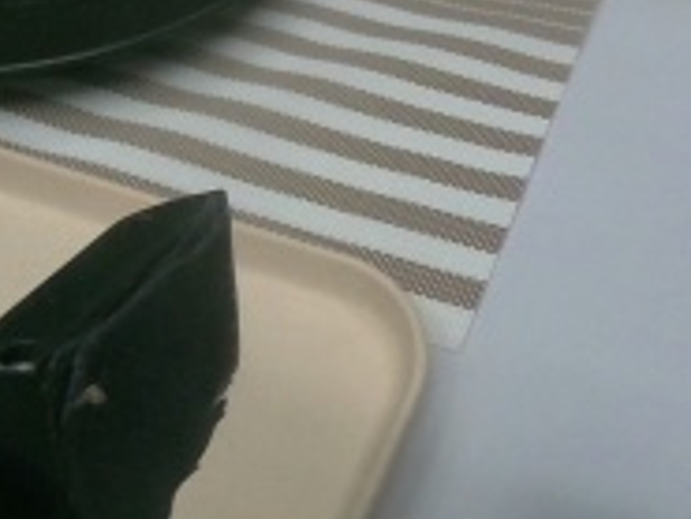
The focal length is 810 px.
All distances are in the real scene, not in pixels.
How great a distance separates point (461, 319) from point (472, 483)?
48 millimetres

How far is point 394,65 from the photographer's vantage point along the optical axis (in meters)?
0.303

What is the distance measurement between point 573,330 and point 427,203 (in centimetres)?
6.3

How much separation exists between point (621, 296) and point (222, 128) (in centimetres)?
14.4

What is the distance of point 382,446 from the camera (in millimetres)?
192

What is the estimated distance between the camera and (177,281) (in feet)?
0.266

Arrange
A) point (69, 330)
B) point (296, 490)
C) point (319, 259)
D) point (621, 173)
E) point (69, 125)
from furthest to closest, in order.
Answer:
point (69, 125) > point (621, 173) > point (319, 259) > point (296, 490) > point (69, 330)

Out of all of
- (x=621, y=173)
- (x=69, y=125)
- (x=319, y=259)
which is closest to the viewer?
(x=319, y=259)

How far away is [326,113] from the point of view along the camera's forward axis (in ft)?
0.940

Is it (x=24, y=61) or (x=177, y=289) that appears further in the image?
(x=24, y=61)

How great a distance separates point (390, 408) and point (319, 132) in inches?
4.41

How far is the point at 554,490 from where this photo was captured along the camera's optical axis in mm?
195

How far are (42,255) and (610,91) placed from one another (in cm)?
19.8

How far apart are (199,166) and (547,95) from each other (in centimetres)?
12.5

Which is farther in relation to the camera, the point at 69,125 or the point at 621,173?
the point at 69,125

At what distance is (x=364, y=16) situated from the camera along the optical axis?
1.066ft

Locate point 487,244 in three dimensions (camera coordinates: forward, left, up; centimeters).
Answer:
(24.5, -4.4, 0.5)

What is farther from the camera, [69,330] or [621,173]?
[621,173]

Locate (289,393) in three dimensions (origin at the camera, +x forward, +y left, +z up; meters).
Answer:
(0.214, 0.013, -0.034)

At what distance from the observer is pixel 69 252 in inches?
9.81

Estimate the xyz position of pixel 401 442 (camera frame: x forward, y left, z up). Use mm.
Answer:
(192, -14, -42)

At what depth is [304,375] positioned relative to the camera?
8.57 inches

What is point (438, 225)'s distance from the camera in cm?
25.1
